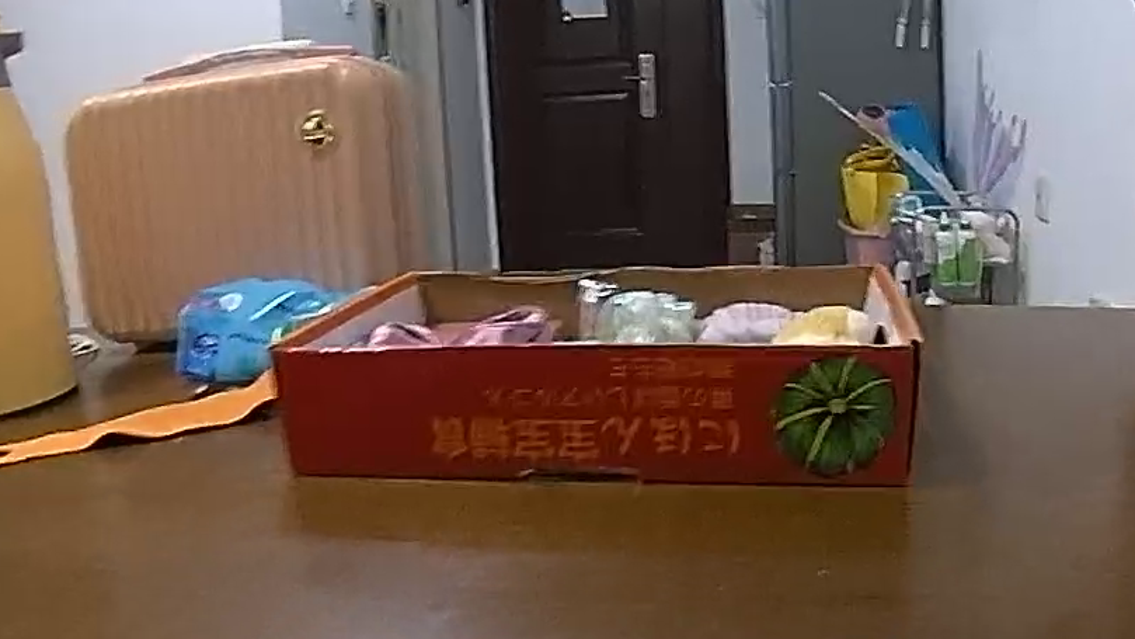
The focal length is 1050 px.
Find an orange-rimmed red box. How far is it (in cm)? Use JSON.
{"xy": [712, 413], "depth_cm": 49.1}
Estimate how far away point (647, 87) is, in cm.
489.6
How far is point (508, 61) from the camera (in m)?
4.94
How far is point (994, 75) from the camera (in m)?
2.36
